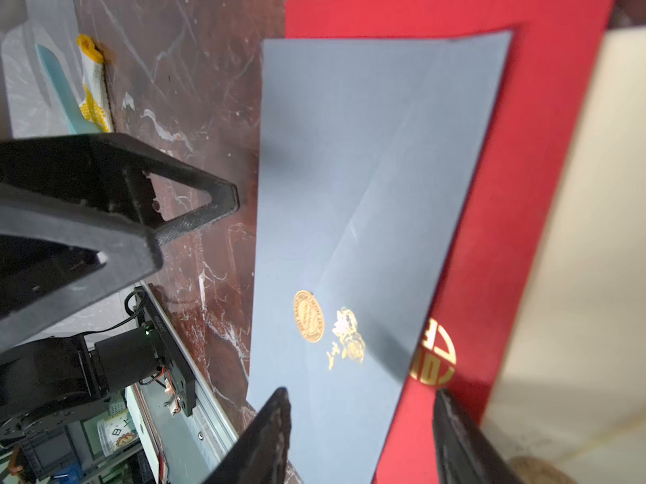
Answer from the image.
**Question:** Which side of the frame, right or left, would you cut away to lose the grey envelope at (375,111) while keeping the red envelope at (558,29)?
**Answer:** left

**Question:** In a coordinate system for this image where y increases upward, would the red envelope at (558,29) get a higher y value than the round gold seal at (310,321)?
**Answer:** yes

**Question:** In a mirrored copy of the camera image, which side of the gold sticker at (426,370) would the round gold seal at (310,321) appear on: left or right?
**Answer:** right

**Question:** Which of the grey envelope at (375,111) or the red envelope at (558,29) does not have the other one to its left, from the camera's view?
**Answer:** the grey envelope

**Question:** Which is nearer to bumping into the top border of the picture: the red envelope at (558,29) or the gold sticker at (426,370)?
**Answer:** the red envelope

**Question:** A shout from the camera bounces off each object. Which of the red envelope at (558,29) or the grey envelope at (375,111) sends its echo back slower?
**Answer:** the grey envelope

